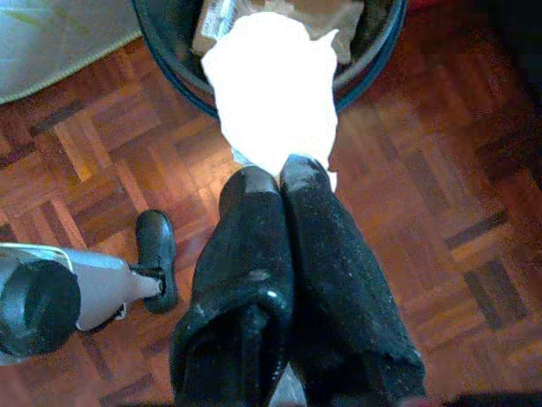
- please estimate depth for the bright white crumpled paper @ (269, 89)
- ~107 mm
- need distance point (538, 269) to the bright white crumpled paper @ (269, 89)
- ~735 mm
- Estimate the camera's range to point (538, 269).
- ~626 mm
